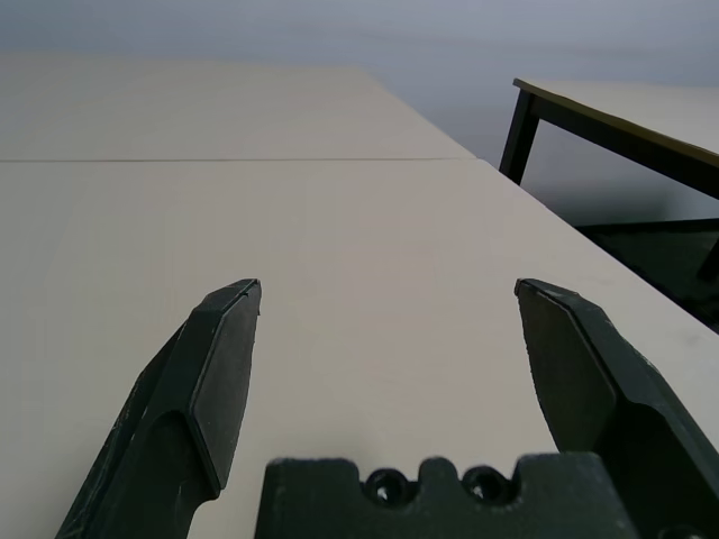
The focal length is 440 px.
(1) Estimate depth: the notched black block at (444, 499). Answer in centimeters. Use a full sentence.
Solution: The distance from the camera to the notched black block at (444, 499) is 5.7 centimeters.
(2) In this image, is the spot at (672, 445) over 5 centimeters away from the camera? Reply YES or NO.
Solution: YES
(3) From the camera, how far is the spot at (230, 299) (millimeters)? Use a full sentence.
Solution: The depth of the spot at (230, 299) is 101 millimeters.
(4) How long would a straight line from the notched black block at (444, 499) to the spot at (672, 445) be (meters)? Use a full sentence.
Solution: Measured point to point, the notched black block at (444, 499) and the spot at (672, 445) are 0.040 meters apart.
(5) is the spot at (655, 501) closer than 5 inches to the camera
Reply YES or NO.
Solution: YES
